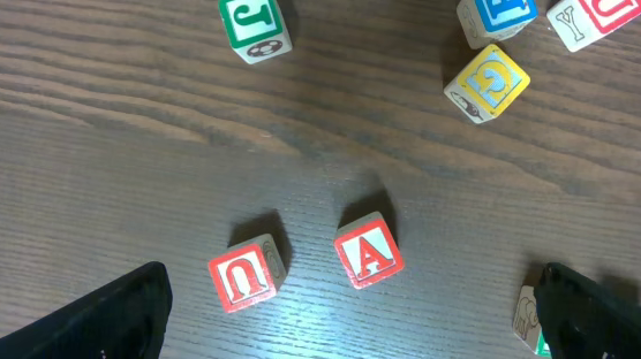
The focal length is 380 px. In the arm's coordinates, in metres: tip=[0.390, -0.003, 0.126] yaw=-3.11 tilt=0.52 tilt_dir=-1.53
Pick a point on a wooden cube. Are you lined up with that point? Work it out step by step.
Wooden cube: at (491, 82)
Going straight down, the gripper lands at: (347, 226)
Error right in the image ≈ 0.077 m
Error up in the image ≈ 0.079 m
Image right, in the arm's axes = (cos(yaw), sin(yaw)) = (cos(-3.11), sin(-3.11)) = (-1.000, -0.032)
Image up, in the arm's axes = (-sin(yaw), cos(yaw)) = (0.032, -1.000)
Move = error right × image right + error up × image up = 0.077 × (-1.000, -0.032) + 0.079 × (0.032, -1.000) = (-0.074, -0.081) m
Goal = tip + move = (0.390, -0.003) + (-0.074, -0.081) = (0.316, -0.084) m
Distance to move = √((-0.074)² + (-0.081)²) = 0.110 m
Lined up (within 0.02 m)? 0.110 ≥ 0.02, so no
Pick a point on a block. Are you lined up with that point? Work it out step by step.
Block: at (604, 4)
Going straight down, the gripper lands at: (347, 226)
Error right in the image ≈ 0.138 m
Error up in the image ≈ 0.123 m
Image right, in the arm's axes = (cos(yaw), sin(yaw)) = (cos(-3.11), sin(-3.11)) = (-1.000, -0.032)
Image up, in the arm's axes = (-sin(yaw), cos(yaw)) = (0.032, -1.000)
Move = error right × image right + error up × image up = 0.138 × (-1.000, -0.032) + 0.123 × (0.032, -1.000) = (-0.134, -0.127) m
Goal = tip + move = (0.390, -0.003) + (-0.134, -0.127) = (0.256, -0.130) m
Distance to move = √((-0.134)² + (-0.127)²) = 0.185 m
Lined up (within 0.02 m)? 0.185 ≥ 0.02, so no
